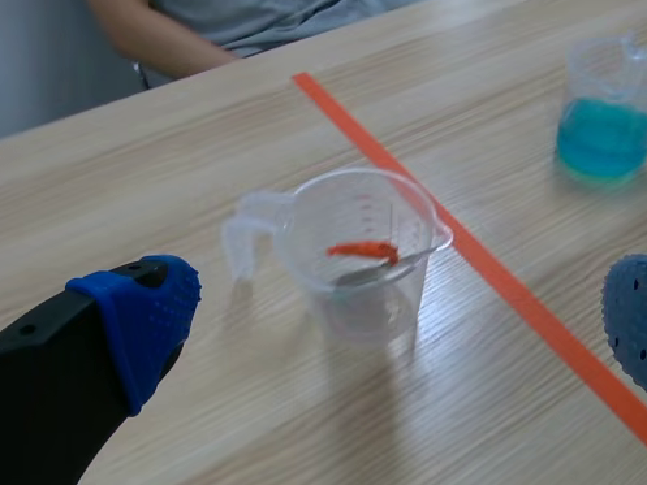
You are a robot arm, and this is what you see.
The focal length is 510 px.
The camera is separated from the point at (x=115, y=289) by 8.8 cm.
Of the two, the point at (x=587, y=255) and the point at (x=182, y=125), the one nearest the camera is the point at (x=587, y=255).
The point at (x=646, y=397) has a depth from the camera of 29.6 cm.
